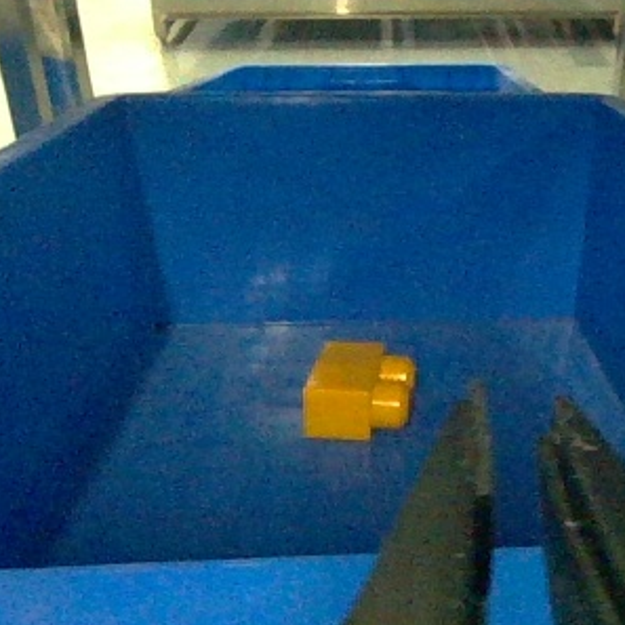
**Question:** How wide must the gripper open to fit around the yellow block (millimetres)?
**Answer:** 63 mm

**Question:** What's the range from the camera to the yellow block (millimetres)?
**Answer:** 478 mm

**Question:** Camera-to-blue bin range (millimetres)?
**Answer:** 131 mm

